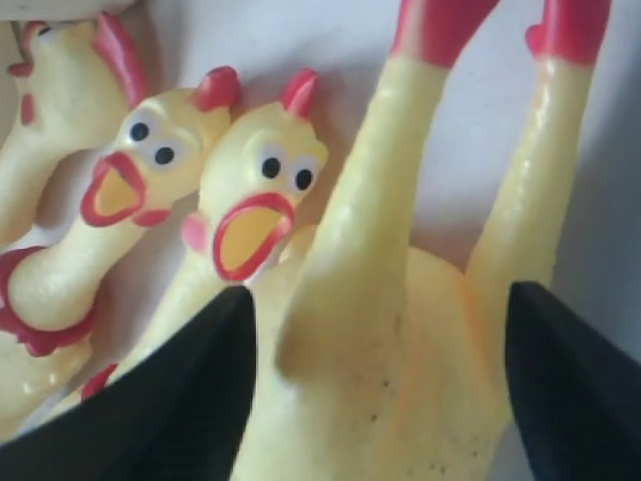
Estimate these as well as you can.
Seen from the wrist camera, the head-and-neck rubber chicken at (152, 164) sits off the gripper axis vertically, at 0.3 cm up.
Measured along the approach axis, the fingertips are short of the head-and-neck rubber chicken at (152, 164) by 9.0 cm.
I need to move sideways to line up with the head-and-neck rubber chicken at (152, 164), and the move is 7.7 cm left.
